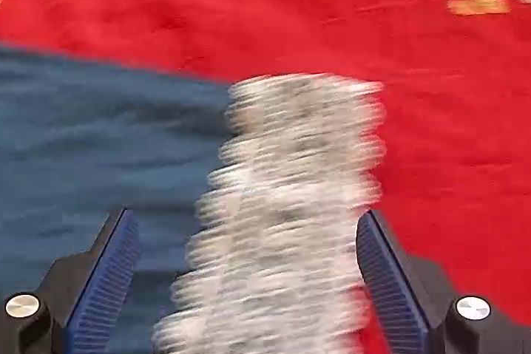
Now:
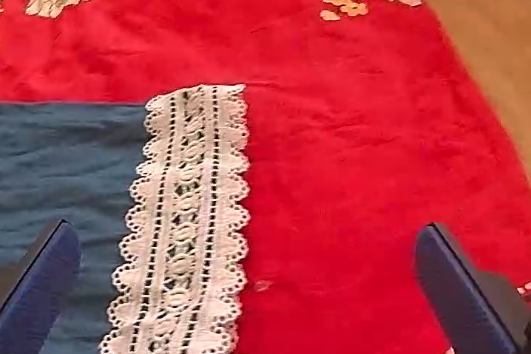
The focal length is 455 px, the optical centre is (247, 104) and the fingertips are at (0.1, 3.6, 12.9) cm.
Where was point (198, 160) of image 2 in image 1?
[307, 178]
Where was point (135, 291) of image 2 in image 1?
[192, 350]
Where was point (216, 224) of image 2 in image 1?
[325, 276]
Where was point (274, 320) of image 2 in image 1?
out of view
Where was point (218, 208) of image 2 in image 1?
[329, 253]
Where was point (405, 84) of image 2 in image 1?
out of view
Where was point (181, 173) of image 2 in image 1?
[279, 192]
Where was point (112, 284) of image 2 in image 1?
[152, 339]
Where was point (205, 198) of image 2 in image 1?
[313, 236]
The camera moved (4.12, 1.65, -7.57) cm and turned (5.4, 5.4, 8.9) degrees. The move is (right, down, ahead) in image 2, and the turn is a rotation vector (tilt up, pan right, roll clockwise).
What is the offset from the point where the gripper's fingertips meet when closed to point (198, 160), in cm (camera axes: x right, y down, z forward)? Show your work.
Match in image 1: (307, 178)
Lens distortion: small
Without the rotation = (307, 178) rotated by (-5.4, -5.4, -8.9) degrees = (279, 215)
Shift in x = 279 - 198 = 81 px
Pixels from centre = 279 - 247 = 32 px
Depth = (focal length * move right - pixels from centre * move ahead) / shift = (455 * 4.12 - 32 * (-7.57)) / 81 = (1874.6 - (-242.24)) / 81 = 2116.84 / 81 = 26.1 cm
Right of the camera = (x - centre x) * depth / focal length = (198 - 247) * 26.1 / 455 = -2.8 cm
Down from the camera = (y - centre y) * depth / focal length = (160 - 104) * 26.1 / 455 = 3.2 cm
From the fingertips = (right, down, depth) - fingertips = (-2.8, 3.2, 26.1) - (0.1, 3.6, 12.9) = (-2.9, -0.4, 13.2) cm
Would the fingertips close on that exact spot? no
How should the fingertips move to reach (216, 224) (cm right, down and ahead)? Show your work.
Match in image 1: (325, 276)
Lens distortion: large, but it has little effect on this depth
Without the rotation = (325, 276) rotated by (-5.4, -5.4, -8.9) degrees = (313, 312)
Shift in x = 313 - 216 = 97 px
Pixels from centre = 313 - 247 = 66 px
Depth = (focal length * move right - pixels from centre * move ahead) / shift = (455 * 4.12 - 66 * (-7.57)) / 97 = (1874.6 - (-499.62)) / 97 = 2374.22 / 97 = 24.5 cm
Right of the camera ~ -1.7 cm
Down from the camera ~ 6.6 cm
From the fingertips = (right, down, depth) - fingertips = (-1.7, 6.6, 24.5) - (0.1, 3.6, 12.9) = (-1.8, 3.0, 11.6) cm
Would the fingertips close on that exact spot? no
